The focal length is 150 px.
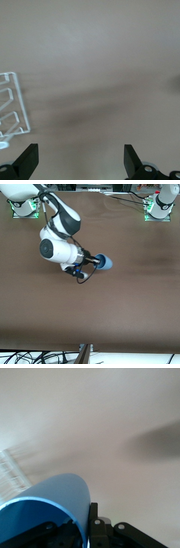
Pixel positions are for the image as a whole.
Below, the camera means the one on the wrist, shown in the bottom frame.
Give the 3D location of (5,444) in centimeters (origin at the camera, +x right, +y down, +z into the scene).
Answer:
(-37.5, -5.7, 66.6)

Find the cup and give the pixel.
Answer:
(43, 512)

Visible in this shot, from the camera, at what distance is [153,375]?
0.853 feet

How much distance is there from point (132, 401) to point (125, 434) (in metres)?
0.077

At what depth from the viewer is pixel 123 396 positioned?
30.7 cm

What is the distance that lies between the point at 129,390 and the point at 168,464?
19.4 cm

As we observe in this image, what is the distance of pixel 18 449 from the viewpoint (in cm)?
63.2

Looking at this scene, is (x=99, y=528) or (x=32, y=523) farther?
(x=32, y=523)

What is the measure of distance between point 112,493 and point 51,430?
0.288 meters

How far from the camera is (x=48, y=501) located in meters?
0.101

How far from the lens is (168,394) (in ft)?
0.862

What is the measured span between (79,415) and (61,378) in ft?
0.310

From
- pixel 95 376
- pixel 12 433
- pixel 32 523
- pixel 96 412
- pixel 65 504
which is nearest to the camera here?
pixel 65 504

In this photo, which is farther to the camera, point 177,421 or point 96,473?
point 96,473

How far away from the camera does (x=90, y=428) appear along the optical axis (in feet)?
1.290

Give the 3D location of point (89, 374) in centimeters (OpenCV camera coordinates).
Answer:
(-0.1, -18.5, 32.0)

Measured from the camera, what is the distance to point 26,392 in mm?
443

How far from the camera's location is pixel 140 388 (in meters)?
0.282
